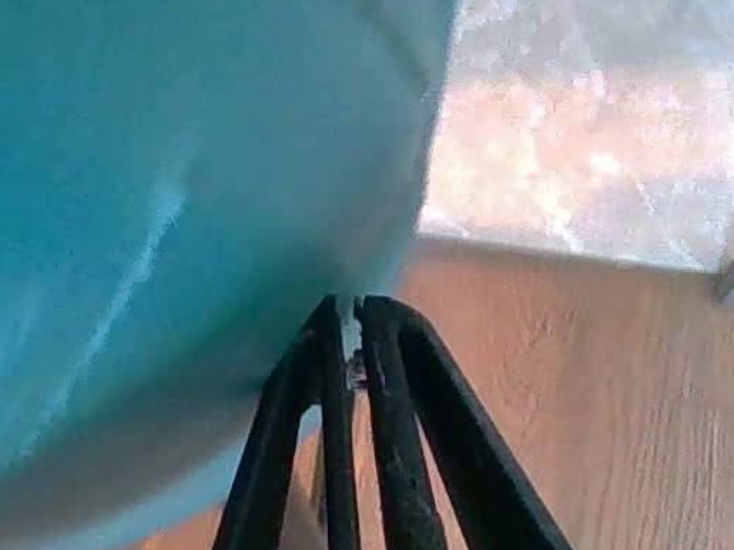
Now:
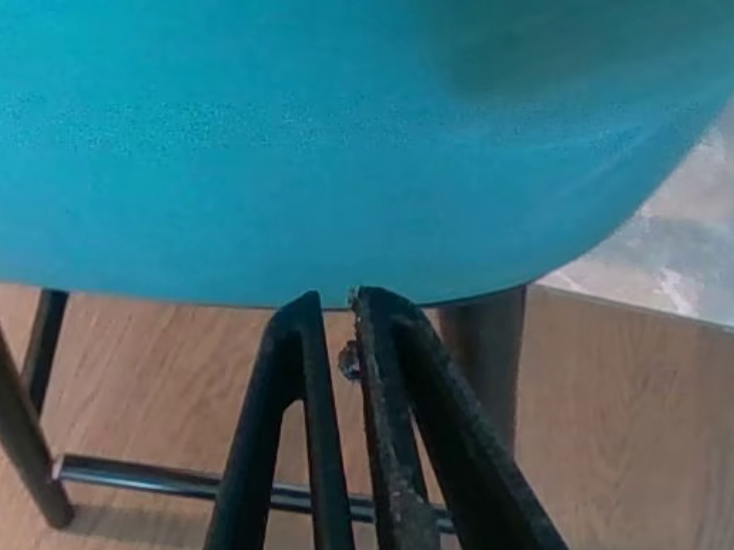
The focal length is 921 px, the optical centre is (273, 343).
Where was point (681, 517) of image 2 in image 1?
[591, 459]
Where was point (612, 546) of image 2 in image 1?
hidden
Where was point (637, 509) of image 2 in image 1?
[547, 455]
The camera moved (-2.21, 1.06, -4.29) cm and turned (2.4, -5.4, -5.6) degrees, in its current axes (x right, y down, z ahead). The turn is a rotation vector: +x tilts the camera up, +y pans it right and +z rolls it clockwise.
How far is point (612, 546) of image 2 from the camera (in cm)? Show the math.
Same point in image 1: hidden, so can't triangulate
Depth by eye ~ 80.9 cm
